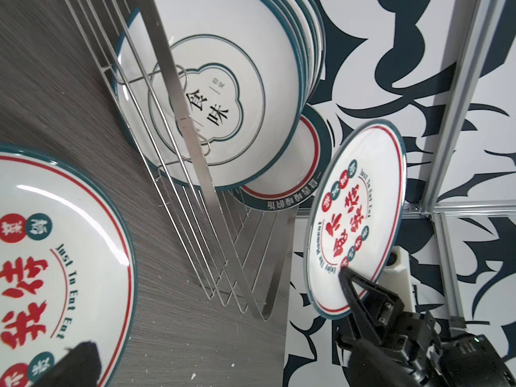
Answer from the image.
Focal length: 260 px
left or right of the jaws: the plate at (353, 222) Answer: right
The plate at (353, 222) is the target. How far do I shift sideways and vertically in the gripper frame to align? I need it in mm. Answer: right: 156; down: 62
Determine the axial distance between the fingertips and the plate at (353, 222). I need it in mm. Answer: 201
